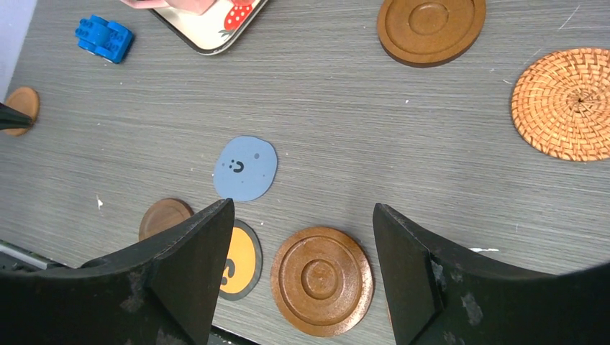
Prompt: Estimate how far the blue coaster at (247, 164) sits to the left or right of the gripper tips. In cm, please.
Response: 7.0 centimetres left

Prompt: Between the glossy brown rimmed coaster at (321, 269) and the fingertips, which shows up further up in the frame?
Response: the fingertips

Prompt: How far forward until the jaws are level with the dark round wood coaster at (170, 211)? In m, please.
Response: 0.134 metres

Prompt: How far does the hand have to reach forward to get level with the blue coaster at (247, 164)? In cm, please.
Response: 16.8 centimetres

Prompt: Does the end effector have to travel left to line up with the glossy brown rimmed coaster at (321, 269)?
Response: nope

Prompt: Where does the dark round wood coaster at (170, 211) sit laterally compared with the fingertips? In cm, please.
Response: 17.3 centimetres left

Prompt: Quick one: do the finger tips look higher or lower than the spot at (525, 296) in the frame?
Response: higher

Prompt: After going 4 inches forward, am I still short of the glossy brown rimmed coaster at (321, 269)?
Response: nope

